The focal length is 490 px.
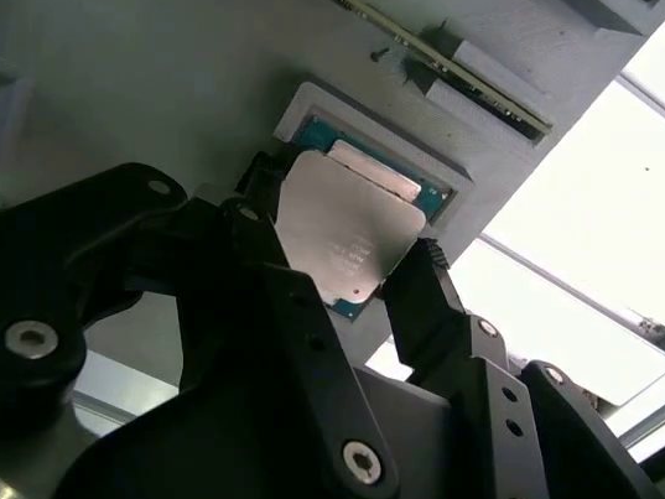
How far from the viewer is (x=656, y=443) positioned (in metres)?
0.218

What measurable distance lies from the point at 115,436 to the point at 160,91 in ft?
0.341

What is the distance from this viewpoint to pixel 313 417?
0.065 meters

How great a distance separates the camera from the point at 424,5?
126mm

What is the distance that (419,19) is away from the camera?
127mm

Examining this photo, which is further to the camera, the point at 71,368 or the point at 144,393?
the point at 144,393

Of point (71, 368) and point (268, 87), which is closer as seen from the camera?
point (71, 368)

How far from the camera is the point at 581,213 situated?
0.164 metres

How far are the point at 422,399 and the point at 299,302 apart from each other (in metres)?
0.030

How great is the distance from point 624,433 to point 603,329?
2.46 inches

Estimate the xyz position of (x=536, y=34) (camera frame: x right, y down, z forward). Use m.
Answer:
(0.053, -0.056, 0.128)

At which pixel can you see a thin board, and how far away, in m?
(436,57), 0.107 m

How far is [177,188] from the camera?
108mm

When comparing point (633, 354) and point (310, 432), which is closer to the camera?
point (310, 432)

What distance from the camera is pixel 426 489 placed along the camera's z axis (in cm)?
7.4

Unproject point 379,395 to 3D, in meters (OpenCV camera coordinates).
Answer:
(0.008, 0.026, 0.087)

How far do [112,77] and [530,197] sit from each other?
13.2 centimetres

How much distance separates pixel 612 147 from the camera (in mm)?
153
